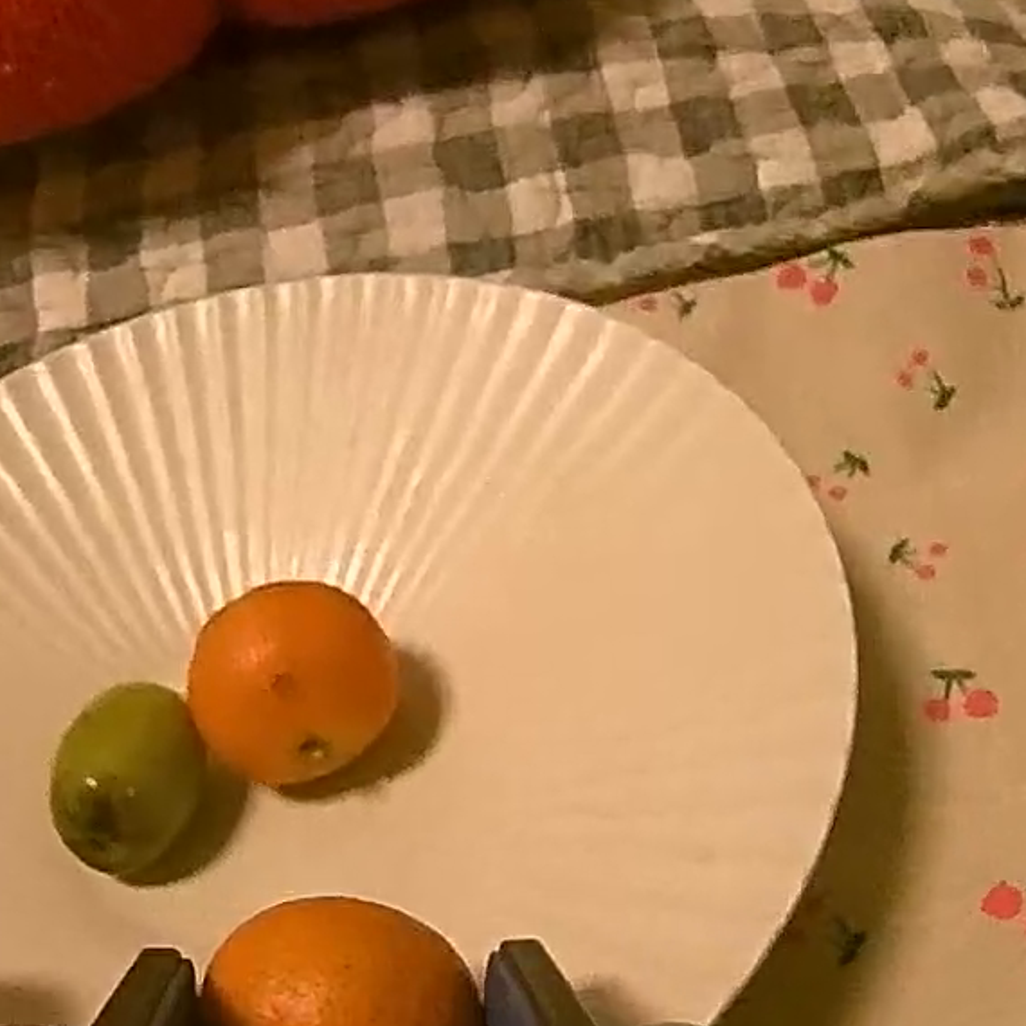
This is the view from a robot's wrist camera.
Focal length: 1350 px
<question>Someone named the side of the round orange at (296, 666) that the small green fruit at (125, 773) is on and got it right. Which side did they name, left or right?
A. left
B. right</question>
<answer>A.</answer>
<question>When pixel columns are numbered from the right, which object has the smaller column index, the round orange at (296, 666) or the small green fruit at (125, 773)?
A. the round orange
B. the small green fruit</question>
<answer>A.</answer>
